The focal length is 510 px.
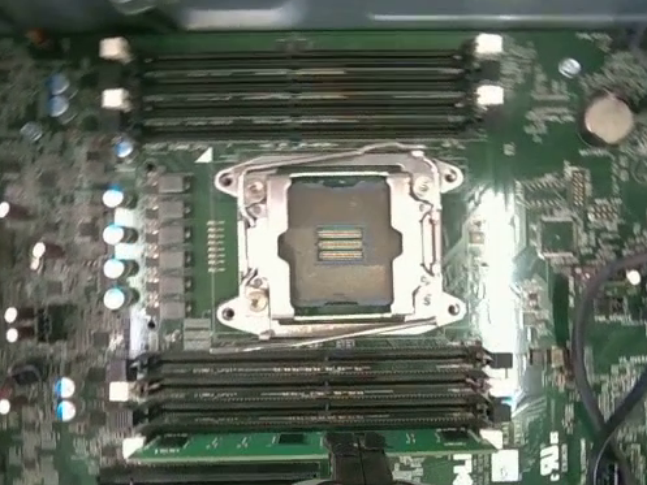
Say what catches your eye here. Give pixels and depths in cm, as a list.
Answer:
- motherboard (543, 203): 21.7 cm
- open CPU socket (340, 246): 21.3 cm
- ram (307, 438): 20.0 cm

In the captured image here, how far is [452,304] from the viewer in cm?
21.4

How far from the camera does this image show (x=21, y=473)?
212 mm

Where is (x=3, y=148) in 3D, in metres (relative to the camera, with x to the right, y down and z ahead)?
(-0.136, -0.040, 0.219)

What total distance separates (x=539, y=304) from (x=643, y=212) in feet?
0.20

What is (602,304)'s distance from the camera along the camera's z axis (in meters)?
0.21

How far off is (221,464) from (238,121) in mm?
144

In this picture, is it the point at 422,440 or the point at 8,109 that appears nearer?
the point at 422,440

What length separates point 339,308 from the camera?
0.21 m

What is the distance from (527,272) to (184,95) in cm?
16.3

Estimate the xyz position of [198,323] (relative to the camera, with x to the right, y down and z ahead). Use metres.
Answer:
(-0.052, 0.034, 0.214)

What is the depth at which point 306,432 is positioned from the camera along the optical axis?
0.21 meters

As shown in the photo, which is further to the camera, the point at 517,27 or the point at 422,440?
the point at 517,27

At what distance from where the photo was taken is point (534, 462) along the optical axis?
8.29 inches

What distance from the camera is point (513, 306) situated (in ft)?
0.70

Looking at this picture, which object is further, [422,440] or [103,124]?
[103,124]

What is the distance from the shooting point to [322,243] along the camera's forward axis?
0.21 metres

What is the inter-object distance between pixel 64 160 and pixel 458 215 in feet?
0.55
